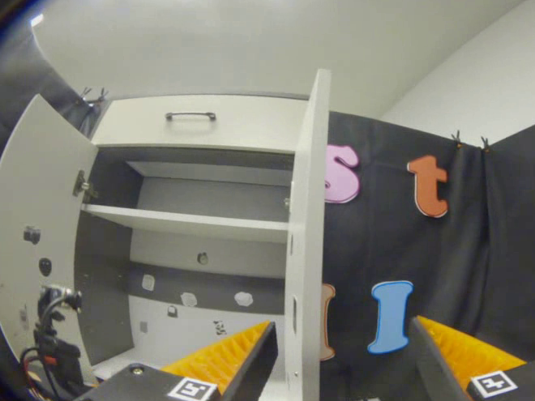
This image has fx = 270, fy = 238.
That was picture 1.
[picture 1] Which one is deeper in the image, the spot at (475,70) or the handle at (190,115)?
spot at (475,70)
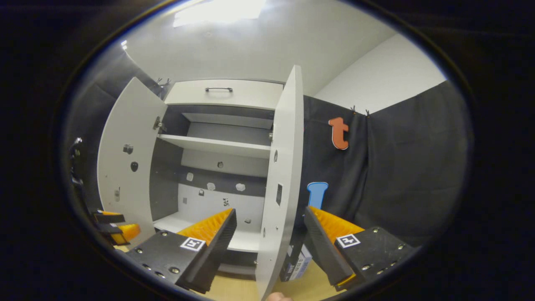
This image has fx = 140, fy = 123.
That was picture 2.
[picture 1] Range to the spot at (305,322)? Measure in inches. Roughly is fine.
8
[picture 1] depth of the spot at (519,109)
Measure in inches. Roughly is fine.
27
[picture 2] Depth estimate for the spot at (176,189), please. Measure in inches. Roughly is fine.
25
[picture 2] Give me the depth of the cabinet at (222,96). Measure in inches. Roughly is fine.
19
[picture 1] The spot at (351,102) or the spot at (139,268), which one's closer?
spot at (139,268)
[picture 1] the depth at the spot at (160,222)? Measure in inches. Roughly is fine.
22
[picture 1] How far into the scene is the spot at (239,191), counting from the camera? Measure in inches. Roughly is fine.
32
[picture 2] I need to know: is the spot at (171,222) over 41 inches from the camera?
Nope
